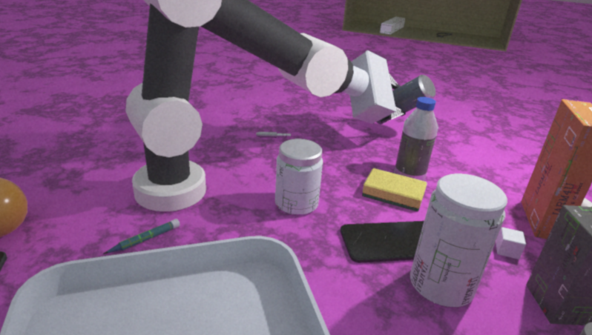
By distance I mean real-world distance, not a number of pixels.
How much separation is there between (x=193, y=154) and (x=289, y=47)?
0.29 meters

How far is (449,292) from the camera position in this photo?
0.49 metres

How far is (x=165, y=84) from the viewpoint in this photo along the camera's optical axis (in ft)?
1.84

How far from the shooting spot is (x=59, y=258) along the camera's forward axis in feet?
1.76

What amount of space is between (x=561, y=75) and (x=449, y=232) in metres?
1.25

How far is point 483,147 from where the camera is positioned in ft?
2.93

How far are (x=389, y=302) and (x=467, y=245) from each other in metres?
0.12

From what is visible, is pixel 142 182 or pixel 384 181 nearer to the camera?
pixel 142 182

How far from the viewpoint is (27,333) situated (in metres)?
0.44

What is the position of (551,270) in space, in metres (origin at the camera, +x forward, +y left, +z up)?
(0.498, -0.300, -0.121)

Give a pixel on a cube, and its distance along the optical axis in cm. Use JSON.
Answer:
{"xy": [510, 243], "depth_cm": 58.3}

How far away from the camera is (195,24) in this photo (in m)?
0.53

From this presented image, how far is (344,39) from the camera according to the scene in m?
1.67

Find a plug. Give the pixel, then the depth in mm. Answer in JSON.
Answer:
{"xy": [271, 134], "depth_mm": 867}

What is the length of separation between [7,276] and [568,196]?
74.2 centimetres

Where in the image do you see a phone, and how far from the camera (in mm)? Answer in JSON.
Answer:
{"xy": [381, 241], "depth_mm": 594}

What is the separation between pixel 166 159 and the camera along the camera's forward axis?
0.61 metres

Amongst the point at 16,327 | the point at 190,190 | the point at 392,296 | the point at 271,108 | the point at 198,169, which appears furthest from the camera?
the point at 271,108

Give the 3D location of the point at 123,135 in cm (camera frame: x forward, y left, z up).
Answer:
(84.3, 34.8, 6.5)

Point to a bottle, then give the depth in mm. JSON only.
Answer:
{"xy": [418, 141], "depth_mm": 711}

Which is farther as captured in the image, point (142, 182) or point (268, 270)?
point (142, 182)
